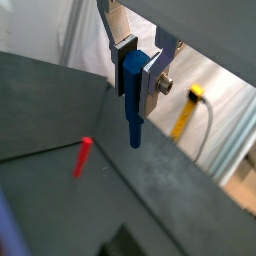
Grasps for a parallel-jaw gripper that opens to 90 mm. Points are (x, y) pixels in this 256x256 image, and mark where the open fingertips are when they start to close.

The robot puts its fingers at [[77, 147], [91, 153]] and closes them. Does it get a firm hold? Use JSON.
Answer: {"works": true}

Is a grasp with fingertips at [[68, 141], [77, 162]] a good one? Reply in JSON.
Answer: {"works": false, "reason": "misses"}

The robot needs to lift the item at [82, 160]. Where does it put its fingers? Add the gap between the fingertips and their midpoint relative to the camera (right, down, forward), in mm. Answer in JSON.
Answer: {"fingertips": [[76, 148], [91, 155]], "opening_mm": 42, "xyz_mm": [-115, 48, 441]}

